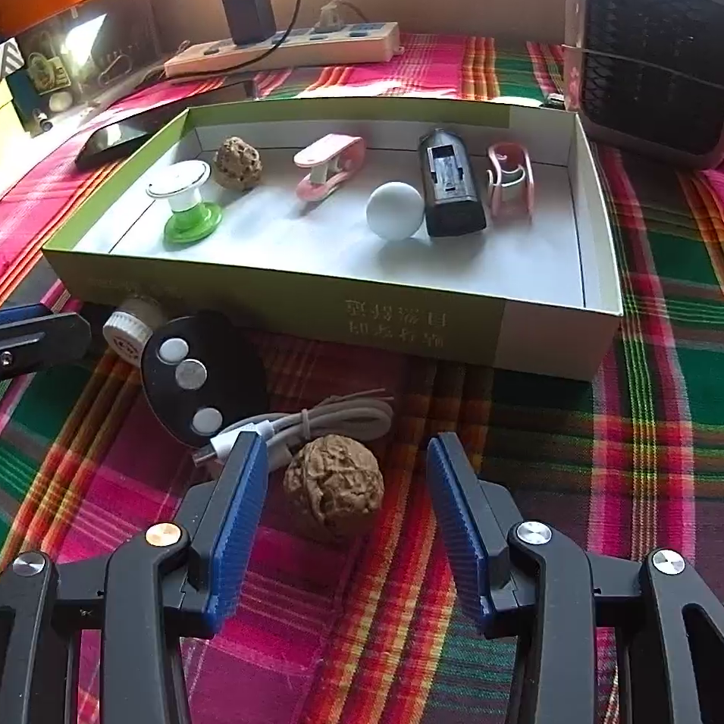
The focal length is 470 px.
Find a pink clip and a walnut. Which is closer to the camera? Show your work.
Pink clip: at (336, 155), depth: about 23.0 cm
Walnut: at (331, 481), depth: about 11.6 cm
Compare the depths: 11.6 < 23.0
Closer to the camera: walnut
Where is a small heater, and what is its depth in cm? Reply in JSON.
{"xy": [656, 26], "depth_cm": 17.3}
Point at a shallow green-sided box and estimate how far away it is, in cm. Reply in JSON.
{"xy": [529, 275], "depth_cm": 18.2}
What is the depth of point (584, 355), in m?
0.14
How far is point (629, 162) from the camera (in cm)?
23.4
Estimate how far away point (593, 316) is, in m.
0.12
